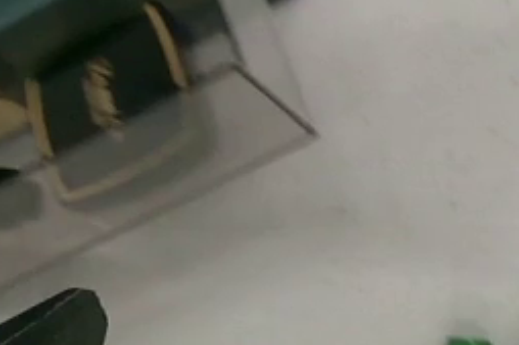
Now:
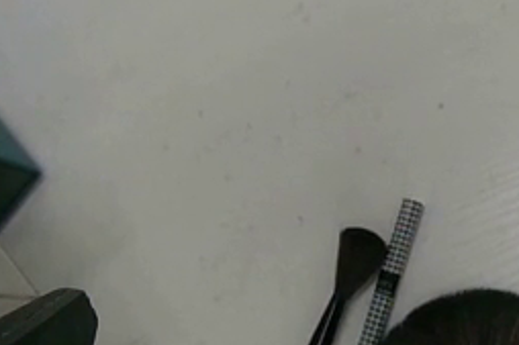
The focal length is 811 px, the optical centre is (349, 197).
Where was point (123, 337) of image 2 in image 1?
[330, 201]
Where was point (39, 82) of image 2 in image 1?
out of view
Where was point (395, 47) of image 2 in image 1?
out of view
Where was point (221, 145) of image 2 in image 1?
out of view
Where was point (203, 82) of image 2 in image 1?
out of view
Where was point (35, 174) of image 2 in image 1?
out of view
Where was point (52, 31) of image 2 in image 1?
out of view
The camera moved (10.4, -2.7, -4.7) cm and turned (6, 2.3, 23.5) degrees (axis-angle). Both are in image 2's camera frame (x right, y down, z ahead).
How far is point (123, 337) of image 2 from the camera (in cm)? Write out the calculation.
In image 1: (330, 201)
Lens distortion: small
Without the rotation = (330, 201) rotated by (-6, -2.3, -23.5) degrees = (319, 298)
Disparity in x = 319 − 123 = 196 px
Pixels from centre = 319 − 349 = -30 px
Depth = (focal length × move right − pixels from centre × move ahead) / disparity = (811 × 10.4 − (-30) × (-4.7)) / 196 = (8434.4 − 141) / 196 = 8293.4 / 196 = 42.3 cm
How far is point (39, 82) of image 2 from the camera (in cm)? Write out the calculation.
In image 1: out of view, so can't triangulate
Depth ≈ 47.7 cm
